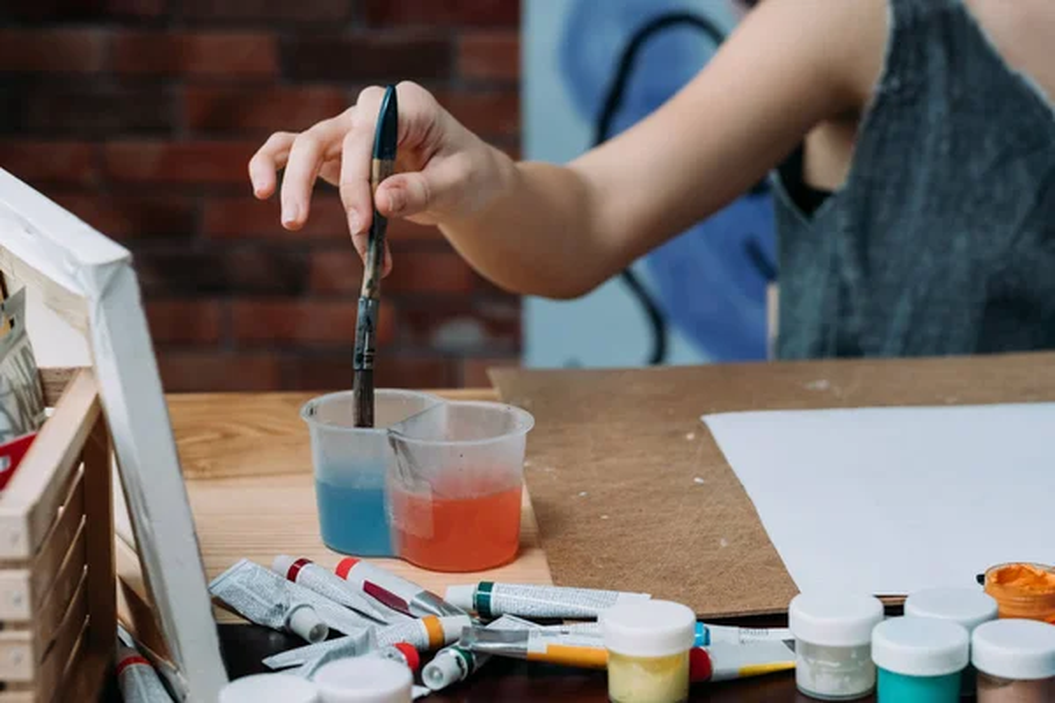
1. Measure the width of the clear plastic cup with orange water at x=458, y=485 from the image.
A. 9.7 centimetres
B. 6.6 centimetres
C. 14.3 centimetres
B
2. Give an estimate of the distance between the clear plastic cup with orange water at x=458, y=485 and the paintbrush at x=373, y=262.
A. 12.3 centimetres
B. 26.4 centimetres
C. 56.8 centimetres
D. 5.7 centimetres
A
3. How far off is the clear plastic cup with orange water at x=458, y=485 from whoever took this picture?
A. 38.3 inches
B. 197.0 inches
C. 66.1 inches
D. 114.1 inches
A
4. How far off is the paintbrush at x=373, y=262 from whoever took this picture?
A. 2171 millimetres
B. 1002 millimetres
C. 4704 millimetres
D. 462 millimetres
B
